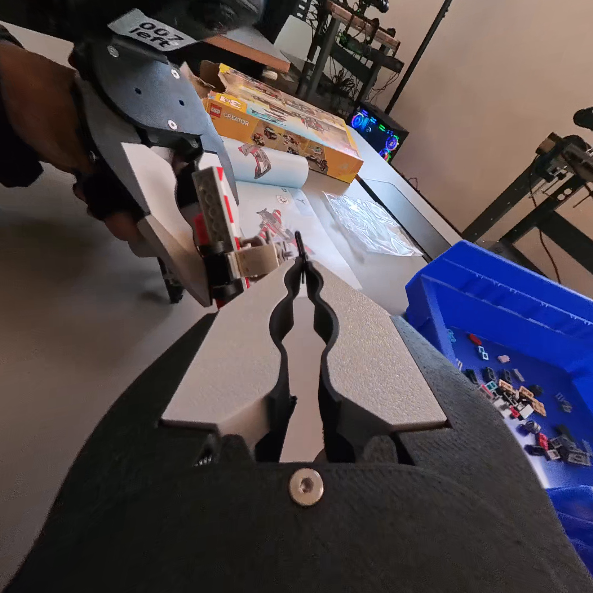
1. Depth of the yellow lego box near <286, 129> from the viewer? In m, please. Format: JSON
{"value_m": 0.444}
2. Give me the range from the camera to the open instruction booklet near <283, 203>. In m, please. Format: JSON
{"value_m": 0.386}
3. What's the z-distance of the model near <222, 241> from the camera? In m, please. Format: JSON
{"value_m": 0.165}
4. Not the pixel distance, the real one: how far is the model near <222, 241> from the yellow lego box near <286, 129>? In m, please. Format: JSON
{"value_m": 0.362}
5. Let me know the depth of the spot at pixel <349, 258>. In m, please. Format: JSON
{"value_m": 0.371}
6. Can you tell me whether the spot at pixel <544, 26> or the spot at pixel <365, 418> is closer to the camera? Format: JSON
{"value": "spot at pixel <365, 418>"}
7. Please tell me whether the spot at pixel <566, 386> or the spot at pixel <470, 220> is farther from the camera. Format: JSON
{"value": "spot at pixel <470, 220>"}
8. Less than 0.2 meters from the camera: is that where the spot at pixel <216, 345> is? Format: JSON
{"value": true}
